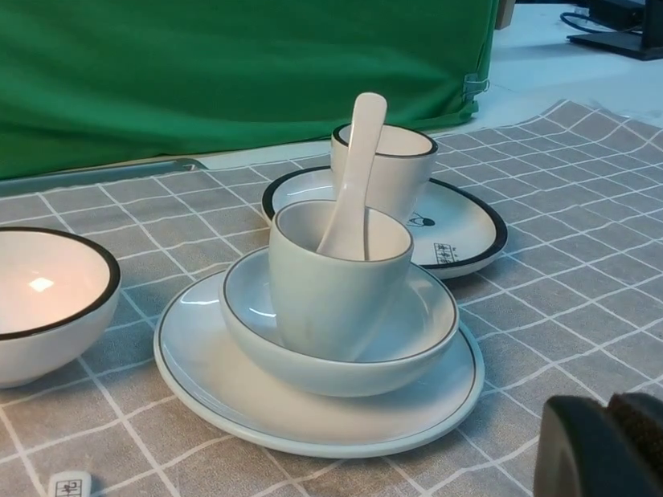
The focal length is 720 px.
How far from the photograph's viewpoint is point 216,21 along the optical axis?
0.660 metres

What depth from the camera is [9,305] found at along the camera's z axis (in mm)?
394

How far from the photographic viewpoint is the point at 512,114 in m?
0.946

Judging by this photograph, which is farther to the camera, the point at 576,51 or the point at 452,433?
the point at 576,51

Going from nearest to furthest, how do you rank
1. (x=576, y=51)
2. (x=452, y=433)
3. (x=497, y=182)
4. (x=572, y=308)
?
(x=452, y=433) → (x=572, y=308) → (x=497, y=182) → (x=576, y=51)

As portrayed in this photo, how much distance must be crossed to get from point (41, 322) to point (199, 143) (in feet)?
1.096

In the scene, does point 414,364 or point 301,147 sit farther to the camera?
point 301,147

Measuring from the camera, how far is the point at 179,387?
14.00 inches

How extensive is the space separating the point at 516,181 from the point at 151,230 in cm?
37.3

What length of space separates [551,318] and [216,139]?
0.363 meters

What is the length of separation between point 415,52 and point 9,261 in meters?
0.543

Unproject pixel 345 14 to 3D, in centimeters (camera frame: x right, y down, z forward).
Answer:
(1.4, -23.7, 74.0)

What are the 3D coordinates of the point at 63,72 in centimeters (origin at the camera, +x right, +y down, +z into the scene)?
(-22.0, -14.5, 59.8)

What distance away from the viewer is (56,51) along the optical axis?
589mm

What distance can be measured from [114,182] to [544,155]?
0.465m

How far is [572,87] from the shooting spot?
3.683 ft

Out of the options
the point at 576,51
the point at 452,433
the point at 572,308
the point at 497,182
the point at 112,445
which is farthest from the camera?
the point at 576,51

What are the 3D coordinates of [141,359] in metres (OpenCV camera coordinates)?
(-0.107, 0.062, 0.404)

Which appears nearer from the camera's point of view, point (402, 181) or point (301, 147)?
point (402, 181)

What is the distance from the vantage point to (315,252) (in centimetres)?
34.5

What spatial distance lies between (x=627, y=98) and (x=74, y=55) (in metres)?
0.821

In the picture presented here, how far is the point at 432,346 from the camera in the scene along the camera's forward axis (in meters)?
0.362

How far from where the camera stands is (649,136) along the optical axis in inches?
34.38
